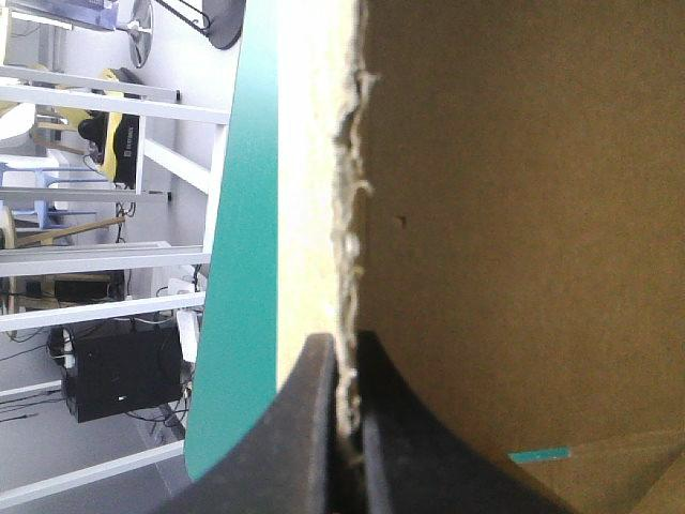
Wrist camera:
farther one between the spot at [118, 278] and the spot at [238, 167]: the spot at [118, 278]
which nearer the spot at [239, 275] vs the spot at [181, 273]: the spot at [239, 275]
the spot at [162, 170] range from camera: 3.33m
